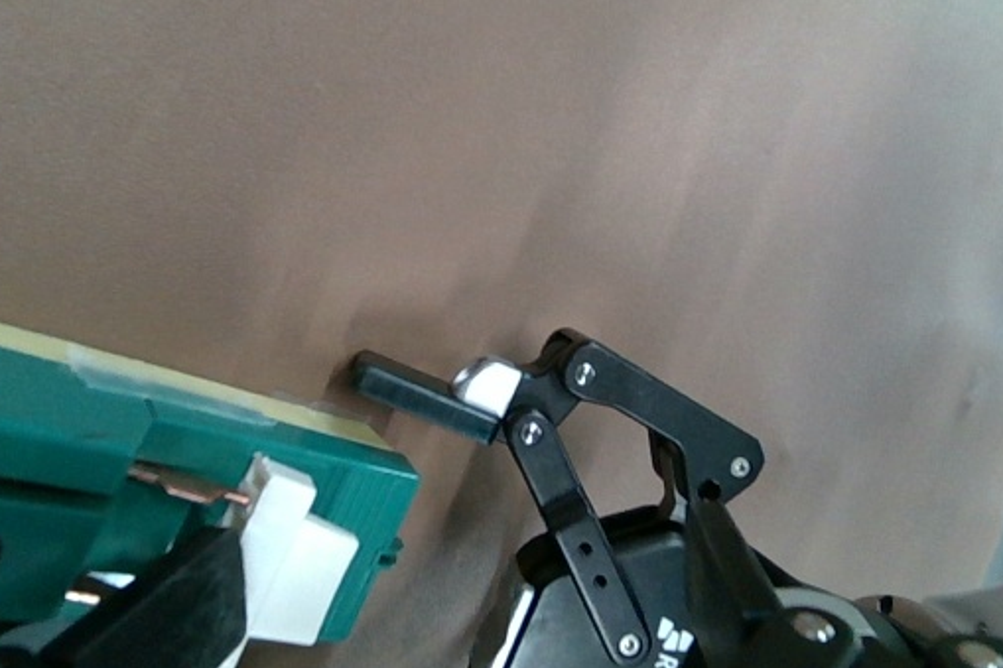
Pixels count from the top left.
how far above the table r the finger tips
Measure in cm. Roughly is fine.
5

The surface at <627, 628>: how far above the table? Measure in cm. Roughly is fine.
6

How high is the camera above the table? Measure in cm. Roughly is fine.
17

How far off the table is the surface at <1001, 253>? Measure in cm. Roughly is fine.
0

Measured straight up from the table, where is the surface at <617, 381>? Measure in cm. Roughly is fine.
5

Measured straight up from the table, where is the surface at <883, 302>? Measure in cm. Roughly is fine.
0

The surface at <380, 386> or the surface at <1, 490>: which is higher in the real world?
surface at <1, 490>

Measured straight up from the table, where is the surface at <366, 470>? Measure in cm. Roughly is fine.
3

